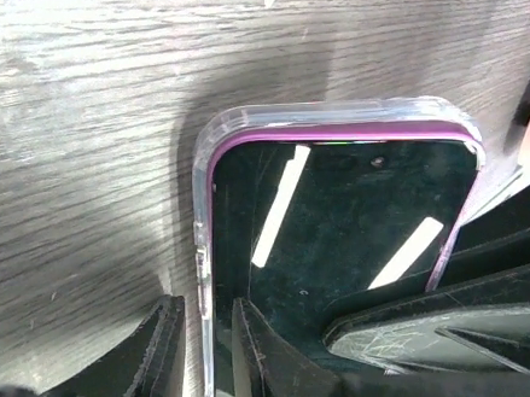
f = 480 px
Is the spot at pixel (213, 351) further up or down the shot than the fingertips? Down.
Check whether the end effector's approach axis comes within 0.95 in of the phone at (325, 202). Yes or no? No.
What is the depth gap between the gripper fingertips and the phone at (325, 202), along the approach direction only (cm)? 1.1 cm.
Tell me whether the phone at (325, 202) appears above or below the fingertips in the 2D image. Above.
